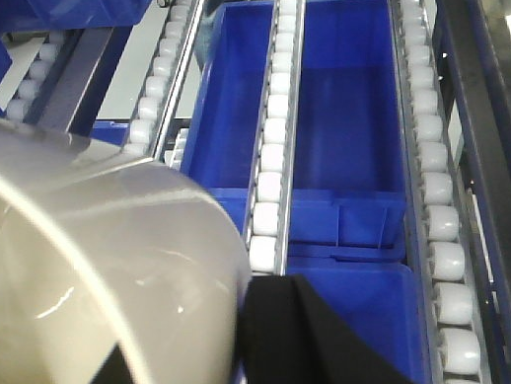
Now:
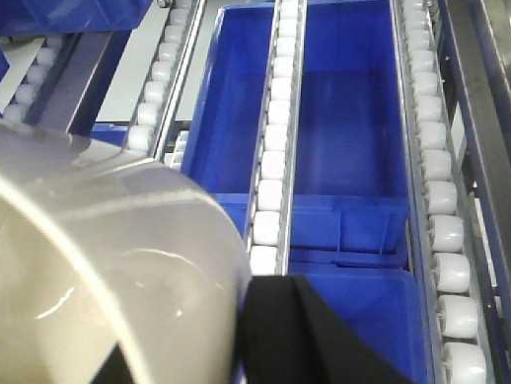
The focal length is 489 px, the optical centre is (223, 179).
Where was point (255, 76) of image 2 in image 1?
[255, 73]
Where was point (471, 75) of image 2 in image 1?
[466, 70]
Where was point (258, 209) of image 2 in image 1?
[258, 200]
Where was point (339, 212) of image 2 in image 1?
[338, 207]
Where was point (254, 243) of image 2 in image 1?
[253, 233]
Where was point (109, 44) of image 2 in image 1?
[110, 41]
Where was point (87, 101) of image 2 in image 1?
[87, 99]
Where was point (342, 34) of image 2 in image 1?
[341, 31]
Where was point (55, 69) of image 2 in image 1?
[57, 65]
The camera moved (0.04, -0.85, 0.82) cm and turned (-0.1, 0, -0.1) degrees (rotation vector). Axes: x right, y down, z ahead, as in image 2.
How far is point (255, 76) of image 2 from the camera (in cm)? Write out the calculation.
In image 1: (255, 73)
Lens distortion: small
With the camera's turn undone = (255, 73) rotated by (0.1, 0, 0.1) degrees = (255, 72)
Disparity in y = 72 − 76 = -4 px, too small to triangulate
Depth by eye ≈ 105.2 cm
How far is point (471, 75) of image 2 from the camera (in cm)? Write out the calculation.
In image 1: (466, 70)
Lens distortion: small
With the camera's turn undone = (466, 70) rotated by (0.1, 0, 0.1) degrees = (466, 70)
Disparity in x = 466 − 471 = -5 px, too small to triangulate
Depth by eye ≈ 51.0 cm
